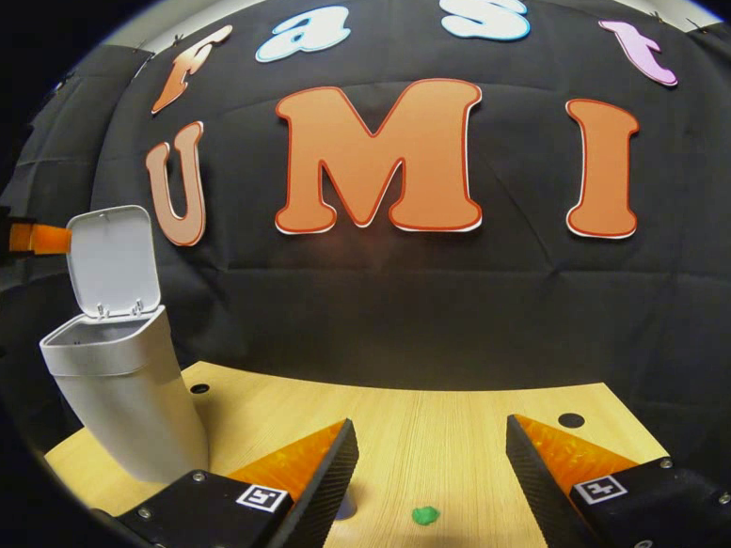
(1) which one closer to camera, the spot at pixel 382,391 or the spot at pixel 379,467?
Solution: the spot at pixel 379,467
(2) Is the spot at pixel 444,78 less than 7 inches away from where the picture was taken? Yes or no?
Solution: No
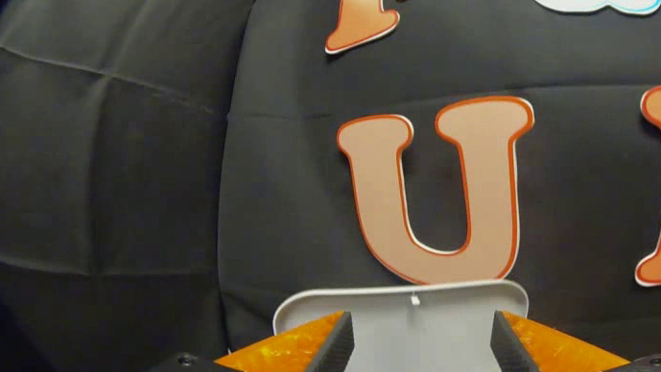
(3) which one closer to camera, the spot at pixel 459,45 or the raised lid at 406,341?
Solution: the raised lid at 406,341
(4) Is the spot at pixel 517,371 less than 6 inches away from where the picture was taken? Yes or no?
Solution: Yes
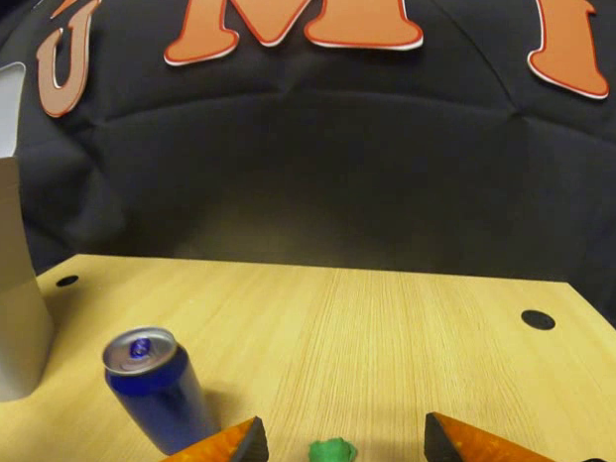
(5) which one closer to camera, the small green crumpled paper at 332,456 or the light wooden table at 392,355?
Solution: the small green crumpled paper
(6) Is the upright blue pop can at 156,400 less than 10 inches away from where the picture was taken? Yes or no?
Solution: Yes
